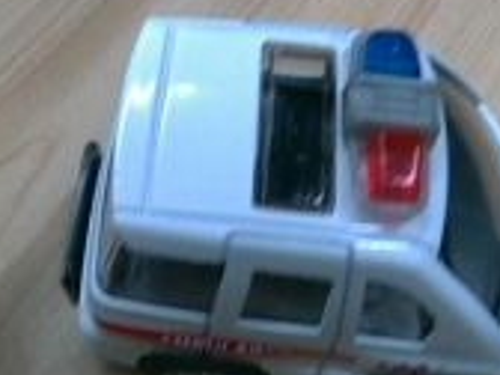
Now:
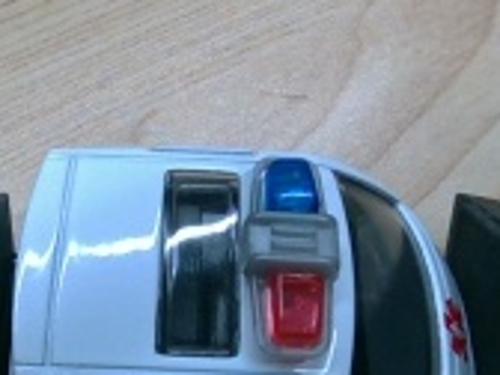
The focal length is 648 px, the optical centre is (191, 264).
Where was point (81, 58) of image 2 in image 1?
out of view
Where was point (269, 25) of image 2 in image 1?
out of view
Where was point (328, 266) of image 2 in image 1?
moved
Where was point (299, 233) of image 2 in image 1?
moved
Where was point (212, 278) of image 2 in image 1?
moved
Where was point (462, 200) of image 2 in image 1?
on the gripper
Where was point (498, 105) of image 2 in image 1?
out of view
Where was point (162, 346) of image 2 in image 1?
moved
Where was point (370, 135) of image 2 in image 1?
out of view
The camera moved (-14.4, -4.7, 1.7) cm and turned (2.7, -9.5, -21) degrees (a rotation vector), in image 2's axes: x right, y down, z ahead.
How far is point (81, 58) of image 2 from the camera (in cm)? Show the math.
Same point in image 1: out of view, so can't triangulate
Estimated depth ~ 12.9 cm
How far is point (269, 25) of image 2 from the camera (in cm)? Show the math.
Same point in image 1: out of view, so can't triangulate
Estimated depth ~ 13.3 cm
